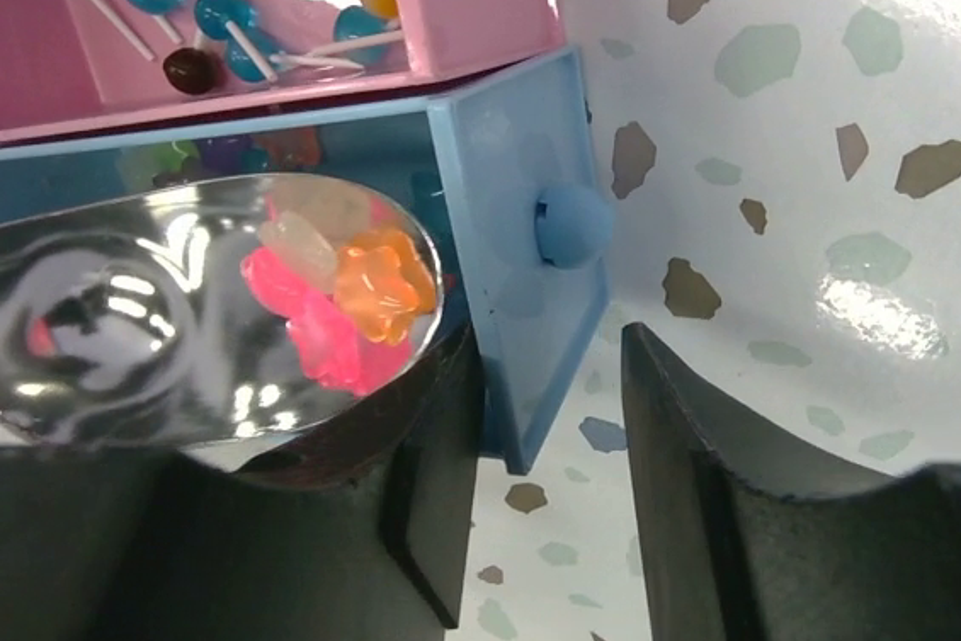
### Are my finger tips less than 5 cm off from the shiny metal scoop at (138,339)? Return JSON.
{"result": false}

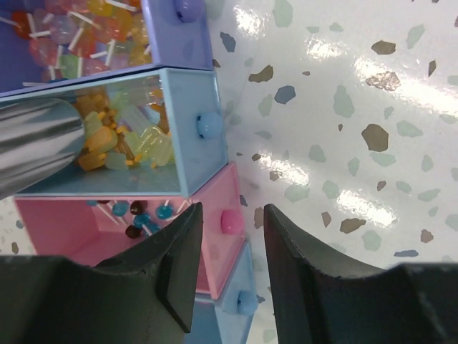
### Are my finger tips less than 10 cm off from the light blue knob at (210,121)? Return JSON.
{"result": true}

